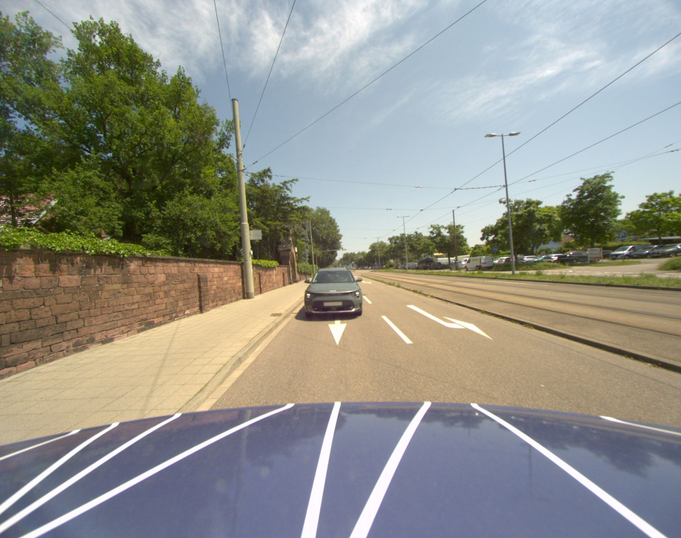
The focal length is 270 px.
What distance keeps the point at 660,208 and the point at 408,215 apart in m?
36.3

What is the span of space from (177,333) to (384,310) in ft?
22.3

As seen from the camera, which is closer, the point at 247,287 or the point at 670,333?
the point at 670,333

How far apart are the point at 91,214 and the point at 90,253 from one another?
10.4 m

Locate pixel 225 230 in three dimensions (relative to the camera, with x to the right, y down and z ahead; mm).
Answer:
(-8923, -3035, 20577)

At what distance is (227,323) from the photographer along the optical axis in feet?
26.9

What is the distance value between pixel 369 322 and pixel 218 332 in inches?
166

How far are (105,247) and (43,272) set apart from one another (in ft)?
6.09

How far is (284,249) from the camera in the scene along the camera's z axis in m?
26.8

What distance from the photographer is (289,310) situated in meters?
10.3

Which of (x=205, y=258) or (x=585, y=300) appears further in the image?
(x=205, y=258)

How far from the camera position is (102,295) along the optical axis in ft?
18.6

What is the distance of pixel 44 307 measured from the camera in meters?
4.54

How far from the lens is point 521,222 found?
31.1m

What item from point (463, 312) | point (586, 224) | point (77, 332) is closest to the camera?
point (77, 332)

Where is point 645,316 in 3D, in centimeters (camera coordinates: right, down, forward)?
(760, 117, 670)

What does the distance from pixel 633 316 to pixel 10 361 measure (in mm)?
12747

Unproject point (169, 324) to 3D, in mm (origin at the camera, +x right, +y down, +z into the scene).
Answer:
(-5083, 1656, 7832)

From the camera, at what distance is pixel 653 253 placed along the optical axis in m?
34.8

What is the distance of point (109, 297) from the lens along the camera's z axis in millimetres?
5833

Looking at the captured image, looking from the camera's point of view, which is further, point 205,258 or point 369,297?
point 205,258

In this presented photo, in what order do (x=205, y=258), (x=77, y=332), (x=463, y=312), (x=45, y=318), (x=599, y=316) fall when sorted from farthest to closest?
(x=205, y=258)
(x=463, y=312)
(x=599, y=316)
(x=77, y=332)
(x=45, y=318)

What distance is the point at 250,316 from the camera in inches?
365
